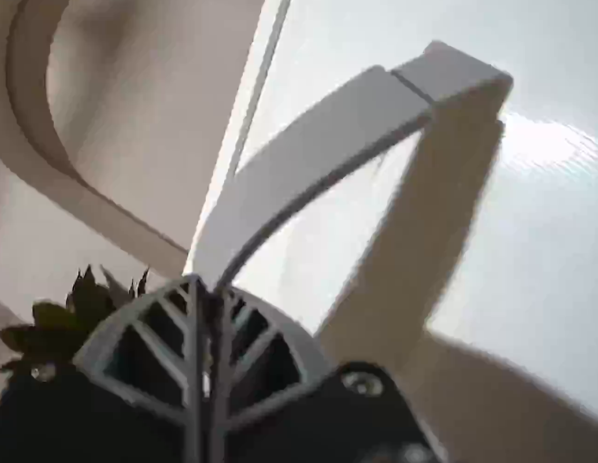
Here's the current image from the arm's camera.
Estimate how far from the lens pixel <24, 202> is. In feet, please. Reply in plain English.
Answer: Pixel <24, 202> appears at a camera distance of 4.4 ft.
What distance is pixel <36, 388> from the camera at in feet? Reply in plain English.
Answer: The z-distance from the camera to pixel <36, 388> is 0.2 ft.
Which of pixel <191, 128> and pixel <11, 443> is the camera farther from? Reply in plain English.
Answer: Checking pixel <191, 128> against pixel <11, 443>, the farther from the camera turns out to be pixel <191, 128>.
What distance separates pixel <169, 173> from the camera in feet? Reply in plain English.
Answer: The z-distance from the camera to pixel <169, 173> is 4.8 ft.
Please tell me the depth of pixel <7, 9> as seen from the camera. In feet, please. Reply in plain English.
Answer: Pixel <7, 9> appears at a camera distance of 4.1 ft.
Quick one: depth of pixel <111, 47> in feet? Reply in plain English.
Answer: The depth of pixel <111, 47> is 4.3 ft.
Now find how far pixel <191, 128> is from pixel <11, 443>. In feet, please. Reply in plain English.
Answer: Measured in 3D, the distance from pixel <11, 443> to pixel <191, 128> is 4.6 ft.
